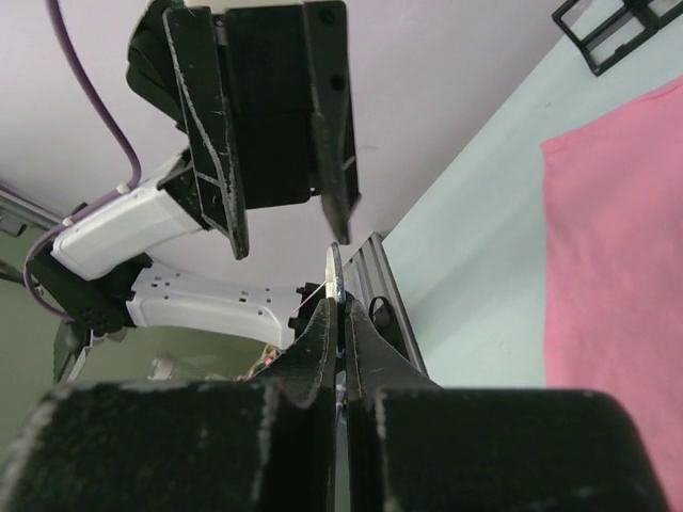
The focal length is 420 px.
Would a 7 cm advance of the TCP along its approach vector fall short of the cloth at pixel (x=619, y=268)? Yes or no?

yes

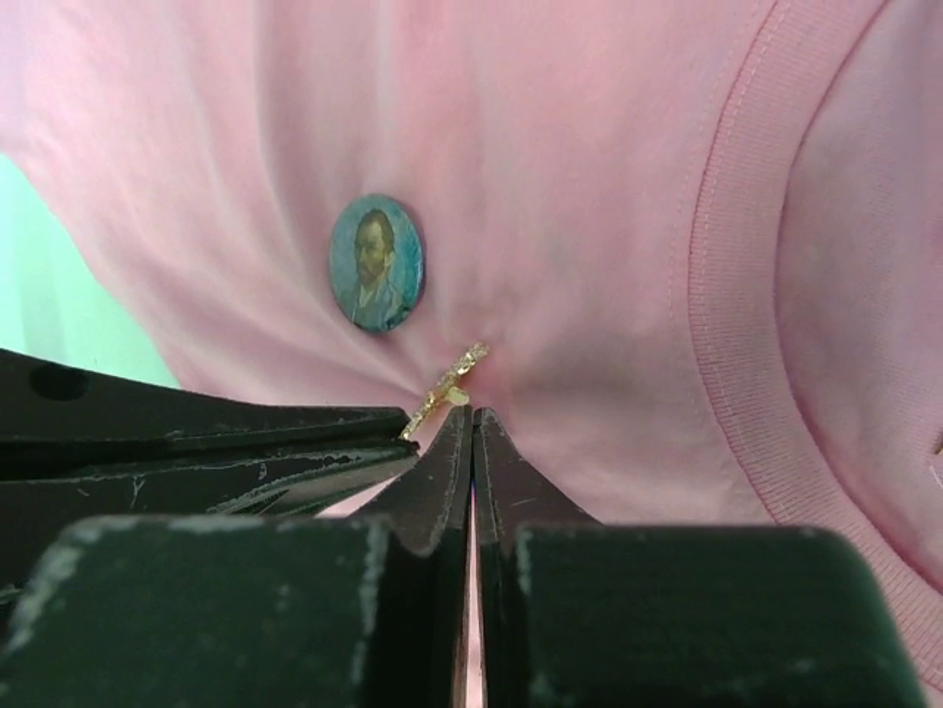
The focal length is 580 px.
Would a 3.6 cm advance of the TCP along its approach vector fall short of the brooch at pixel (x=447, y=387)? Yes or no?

no

